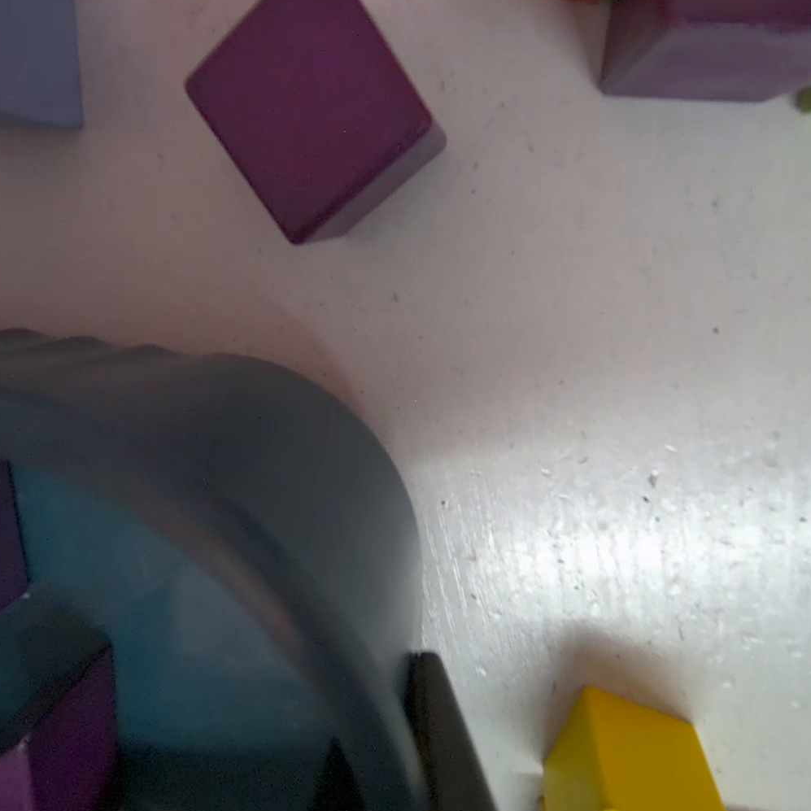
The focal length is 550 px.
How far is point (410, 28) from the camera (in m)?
0.10
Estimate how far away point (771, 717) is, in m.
0.13
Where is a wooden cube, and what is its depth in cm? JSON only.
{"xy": [307, 100], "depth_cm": 8.3}
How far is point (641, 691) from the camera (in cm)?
13.5
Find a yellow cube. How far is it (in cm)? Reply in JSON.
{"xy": [632, 805], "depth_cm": 11.1}
